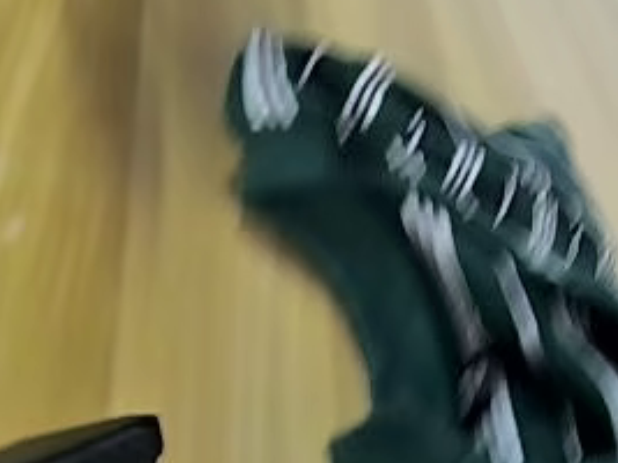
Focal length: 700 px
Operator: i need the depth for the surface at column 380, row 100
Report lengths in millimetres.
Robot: Close to 300 mm.
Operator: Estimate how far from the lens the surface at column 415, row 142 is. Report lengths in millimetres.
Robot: 295 mm, roughly.
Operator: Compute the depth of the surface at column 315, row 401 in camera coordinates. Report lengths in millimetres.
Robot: Around 194 mm.
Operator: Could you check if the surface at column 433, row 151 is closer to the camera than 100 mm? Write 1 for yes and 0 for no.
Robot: 0
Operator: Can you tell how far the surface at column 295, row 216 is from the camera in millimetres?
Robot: Its depth is about 237 mm.
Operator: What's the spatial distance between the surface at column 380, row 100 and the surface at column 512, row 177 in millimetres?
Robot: The distance is about 76 mm.
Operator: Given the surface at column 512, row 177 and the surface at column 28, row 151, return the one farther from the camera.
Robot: The surface at column 512, row 177, I'd say.
